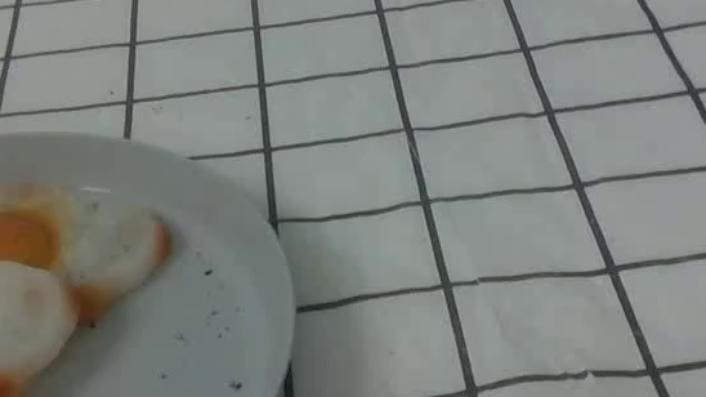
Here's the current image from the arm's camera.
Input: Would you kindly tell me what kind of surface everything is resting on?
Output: A white surface with a dark grid pattern
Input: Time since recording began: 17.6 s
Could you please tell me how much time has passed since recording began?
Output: 17.6 seconds
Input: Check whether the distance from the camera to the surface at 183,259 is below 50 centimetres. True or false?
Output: True.
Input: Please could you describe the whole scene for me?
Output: A pale, round plate is partly visible at the left edge, holding some white and orange pieces, with small dark specks scattered on it. It rests on a white covering patterned with dark grid lines, and the rest of the covering is empty.
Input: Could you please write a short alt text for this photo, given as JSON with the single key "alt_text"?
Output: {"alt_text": "A pale round plate holding white and orange pieces, partly in view on a white cloth with dark grid lines."}
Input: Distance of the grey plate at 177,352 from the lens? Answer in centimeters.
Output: 32.3 centimetres.
